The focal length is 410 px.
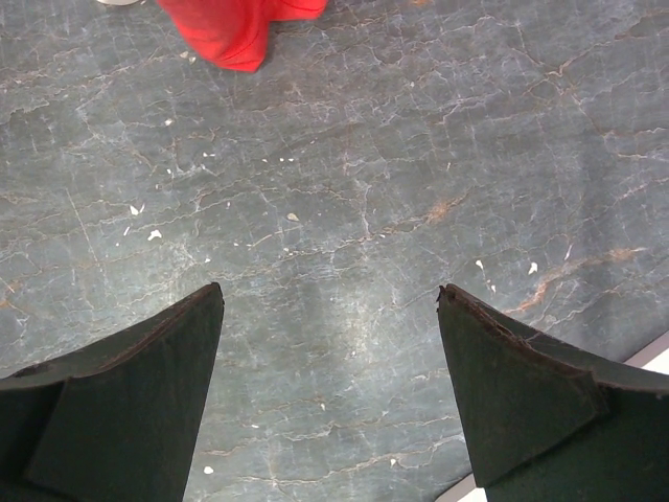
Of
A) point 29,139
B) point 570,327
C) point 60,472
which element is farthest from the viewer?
point 570,327

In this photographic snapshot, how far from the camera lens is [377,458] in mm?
351

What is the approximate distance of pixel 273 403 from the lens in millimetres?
343

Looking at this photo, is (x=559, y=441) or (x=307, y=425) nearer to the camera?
(x=559, y=441)

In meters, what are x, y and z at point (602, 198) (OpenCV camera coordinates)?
(0.229, -0.046, 0.345)

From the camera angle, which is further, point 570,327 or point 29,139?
point 570,327

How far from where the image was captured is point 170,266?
0.330 m

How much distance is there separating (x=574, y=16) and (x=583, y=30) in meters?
0.014

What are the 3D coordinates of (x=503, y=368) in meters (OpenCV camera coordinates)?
(0.040, 0.027, 0.095)

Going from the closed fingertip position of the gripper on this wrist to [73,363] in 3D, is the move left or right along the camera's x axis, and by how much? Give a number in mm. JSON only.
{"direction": "left", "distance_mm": 50}

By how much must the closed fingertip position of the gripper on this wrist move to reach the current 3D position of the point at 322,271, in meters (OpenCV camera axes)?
(-0.008, -0.001, 0.187)

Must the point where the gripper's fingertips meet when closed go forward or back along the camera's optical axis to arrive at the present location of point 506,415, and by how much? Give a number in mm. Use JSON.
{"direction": "back", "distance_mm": 56}

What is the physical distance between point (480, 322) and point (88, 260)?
1.054 feet

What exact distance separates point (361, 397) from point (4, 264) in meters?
0.309

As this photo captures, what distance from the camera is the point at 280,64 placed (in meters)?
0.322

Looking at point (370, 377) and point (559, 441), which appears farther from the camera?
point (370, 377)

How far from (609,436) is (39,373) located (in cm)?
9.6

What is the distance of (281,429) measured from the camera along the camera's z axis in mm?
345

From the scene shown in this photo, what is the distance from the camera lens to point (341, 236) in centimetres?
33.6

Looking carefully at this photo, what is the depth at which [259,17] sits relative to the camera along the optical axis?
10.86 inches

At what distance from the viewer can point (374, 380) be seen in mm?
346

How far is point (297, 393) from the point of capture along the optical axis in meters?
0.343

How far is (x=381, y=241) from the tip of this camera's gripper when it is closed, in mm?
194

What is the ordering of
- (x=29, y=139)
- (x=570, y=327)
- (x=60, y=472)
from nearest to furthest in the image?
(x=60, y=472), (x=29, y=139), (x=570, y=327)

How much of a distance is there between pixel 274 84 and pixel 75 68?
0.506 ft

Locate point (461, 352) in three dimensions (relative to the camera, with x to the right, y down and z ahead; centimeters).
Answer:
(3.9, 3.1, 12.5)

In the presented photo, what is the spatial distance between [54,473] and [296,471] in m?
0.323
